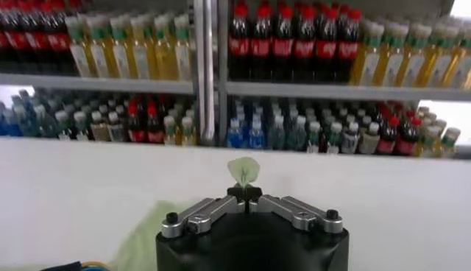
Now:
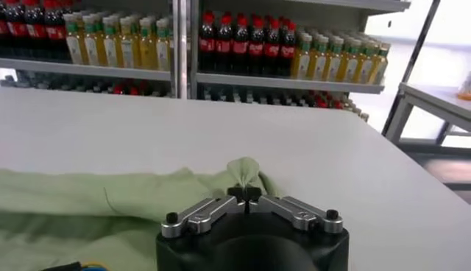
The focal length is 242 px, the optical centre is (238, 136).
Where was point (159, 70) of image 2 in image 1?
[179, 80]
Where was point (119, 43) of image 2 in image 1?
[131, 50]
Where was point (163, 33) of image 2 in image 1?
[183, 34]
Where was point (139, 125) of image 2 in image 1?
[113, 239]
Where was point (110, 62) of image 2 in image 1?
[121, 73]
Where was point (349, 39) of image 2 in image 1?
[438, 27]
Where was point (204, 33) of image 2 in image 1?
[236, 31]
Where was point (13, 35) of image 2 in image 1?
[13, 47]
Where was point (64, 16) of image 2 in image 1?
[66, 20]
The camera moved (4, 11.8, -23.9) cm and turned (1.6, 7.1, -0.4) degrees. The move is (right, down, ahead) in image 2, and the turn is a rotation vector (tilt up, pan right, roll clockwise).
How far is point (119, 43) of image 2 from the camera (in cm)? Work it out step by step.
Same point in image 1: (131, 50)
Lens distortion: small
With the camera's turn undone = (131, 50) rotated by (-1.6, -7.1, 0.4) degrees = (95, 51)
Parallax in x = 95 - 119 = -24 px
Pixels from centre = 95 - 238 = -143 px
Depth = (focal length × move right - pixels from centre × move ahead) / parallax = (242 × 4 - (-143) × (-23.9)) / (-24) = (968 - 3417.7) / (-24) = -2449.7 / (-24) = 102.1 cm
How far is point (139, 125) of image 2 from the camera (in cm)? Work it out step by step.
Same point in image 1: (113, 239)
Lens distortion: small
With the camera's turn undone = (113, 239) rotated by (-1.6, -7.1, 0.4) degrees = (69, 254)
Parallax in y = 254 - 125 = 129 px
Pixels from centre = 254 - 136 = 118 px
Depth = (focal length × move down - pixels from centre × move ahead) / parallax = (242 × 11.8 - 118 × (-23.9)) / 129 = (2855.6 - (-2820.2)) / 129 = 5675.8 / 129 = 44.0 cm
